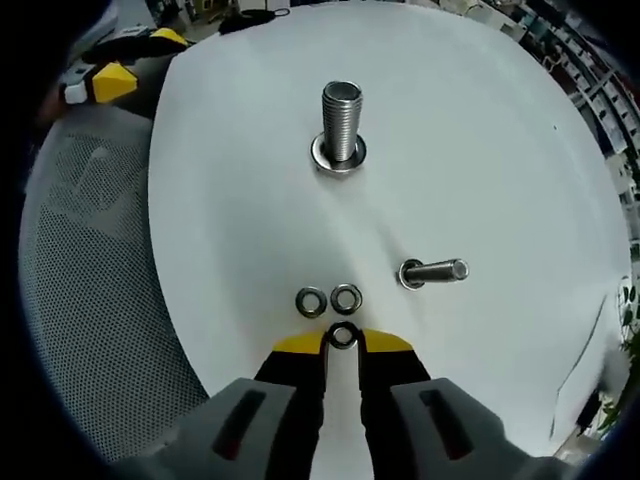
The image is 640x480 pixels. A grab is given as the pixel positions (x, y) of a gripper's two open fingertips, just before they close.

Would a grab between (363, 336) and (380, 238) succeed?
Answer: No

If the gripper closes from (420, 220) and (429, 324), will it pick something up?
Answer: Yes

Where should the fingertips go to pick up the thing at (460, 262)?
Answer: [[427, 241], [431, 302]]

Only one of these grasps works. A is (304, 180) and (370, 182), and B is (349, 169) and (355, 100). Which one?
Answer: B

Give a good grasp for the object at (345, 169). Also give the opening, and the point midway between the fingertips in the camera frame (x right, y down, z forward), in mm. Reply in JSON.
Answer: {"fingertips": [[309, 126], [372, 136]], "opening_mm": 37, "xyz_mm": [4, -62, 110]}

